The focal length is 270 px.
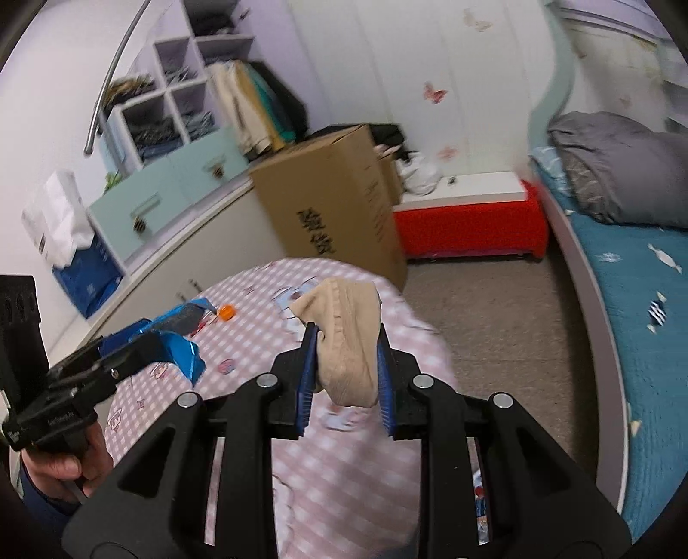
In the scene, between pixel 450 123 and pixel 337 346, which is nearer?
pixel 337 346

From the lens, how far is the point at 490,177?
1237 millimetres

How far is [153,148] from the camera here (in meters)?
0.739

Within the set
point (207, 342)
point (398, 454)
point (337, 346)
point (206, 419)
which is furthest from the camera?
point (207, 342)

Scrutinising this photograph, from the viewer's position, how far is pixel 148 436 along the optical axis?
0.047 metres

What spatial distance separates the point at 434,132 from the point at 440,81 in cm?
30.5

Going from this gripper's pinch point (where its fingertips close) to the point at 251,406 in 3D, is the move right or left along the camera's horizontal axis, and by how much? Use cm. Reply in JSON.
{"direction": "left", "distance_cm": 2.8}

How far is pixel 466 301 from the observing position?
115.8 centimetres

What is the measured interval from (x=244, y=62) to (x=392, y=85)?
81.9 cm

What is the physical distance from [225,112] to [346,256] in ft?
2.915

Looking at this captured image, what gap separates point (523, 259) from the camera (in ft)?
3.967

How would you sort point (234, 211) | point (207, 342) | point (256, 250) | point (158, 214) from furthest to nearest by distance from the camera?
1. point (256, 250)
2. point (234, 211)
3. point (158, 214)
4. point (207, 342)

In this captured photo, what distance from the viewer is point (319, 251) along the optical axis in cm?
115.9

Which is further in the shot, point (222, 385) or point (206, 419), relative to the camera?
point (222, 385)

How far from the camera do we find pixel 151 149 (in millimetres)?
733

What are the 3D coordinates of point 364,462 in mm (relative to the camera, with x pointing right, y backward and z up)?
(16, -179, -167)

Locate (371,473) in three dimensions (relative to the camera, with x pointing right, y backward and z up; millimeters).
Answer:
(21, -169, -172)

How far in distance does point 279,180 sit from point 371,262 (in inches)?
19.72

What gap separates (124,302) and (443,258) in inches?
59.58

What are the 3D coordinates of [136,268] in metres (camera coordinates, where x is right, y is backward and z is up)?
(-0.737, -0.723, -0.011)

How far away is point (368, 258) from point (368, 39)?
3.918 feet

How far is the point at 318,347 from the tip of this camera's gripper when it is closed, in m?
0.026

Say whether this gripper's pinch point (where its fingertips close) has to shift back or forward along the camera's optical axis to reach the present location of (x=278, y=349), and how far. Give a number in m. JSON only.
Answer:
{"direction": "forward", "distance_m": 0.196}

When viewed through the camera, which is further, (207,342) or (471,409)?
(207,342)

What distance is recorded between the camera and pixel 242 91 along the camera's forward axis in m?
0.995

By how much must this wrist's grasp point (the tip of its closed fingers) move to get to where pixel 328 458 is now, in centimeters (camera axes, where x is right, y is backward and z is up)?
(-1.7, -6.1, -13.6)

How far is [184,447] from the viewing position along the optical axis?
0.046m
